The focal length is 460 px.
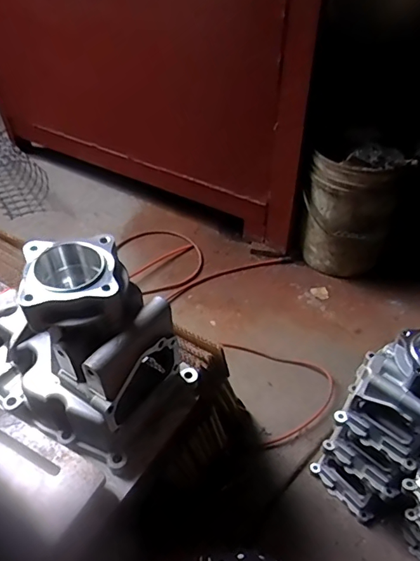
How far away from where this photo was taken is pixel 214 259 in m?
1.576

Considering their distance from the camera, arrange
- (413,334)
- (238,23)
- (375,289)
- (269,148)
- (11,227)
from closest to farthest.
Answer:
(413,334)
(238,23)
(269,148)
(375,289)
(11,227)

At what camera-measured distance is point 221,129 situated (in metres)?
1.445

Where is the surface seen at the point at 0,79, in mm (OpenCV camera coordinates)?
(-781, -741, 1792)

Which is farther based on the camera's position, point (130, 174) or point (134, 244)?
point (130, 174)

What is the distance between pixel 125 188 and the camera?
1.835 meters

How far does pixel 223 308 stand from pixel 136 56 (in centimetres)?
80.1

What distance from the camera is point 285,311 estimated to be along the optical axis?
1410 mm

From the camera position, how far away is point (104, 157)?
1.777 metres

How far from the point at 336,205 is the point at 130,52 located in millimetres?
772

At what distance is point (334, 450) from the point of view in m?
0.900

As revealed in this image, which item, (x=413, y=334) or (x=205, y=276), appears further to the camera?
(x=205, y=276)

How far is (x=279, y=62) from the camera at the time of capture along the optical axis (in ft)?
3.871

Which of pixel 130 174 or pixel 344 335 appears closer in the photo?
pixel 344 335

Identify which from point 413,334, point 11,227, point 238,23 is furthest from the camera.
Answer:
point 11,227

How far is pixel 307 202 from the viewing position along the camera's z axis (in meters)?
1.396

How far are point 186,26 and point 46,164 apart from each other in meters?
0.845

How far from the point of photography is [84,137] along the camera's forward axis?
5.819ft

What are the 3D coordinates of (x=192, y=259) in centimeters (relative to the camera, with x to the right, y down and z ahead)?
(-5.9, -6.4, 157.4)

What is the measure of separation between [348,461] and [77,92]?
1472 mm

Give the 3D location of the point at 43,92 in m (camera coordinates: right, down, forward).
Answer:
(-0.603, -0.671, 1.741)

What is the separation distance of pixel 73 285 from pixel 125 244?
1109 mm

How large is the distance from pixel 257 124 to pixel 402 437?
3.046ft
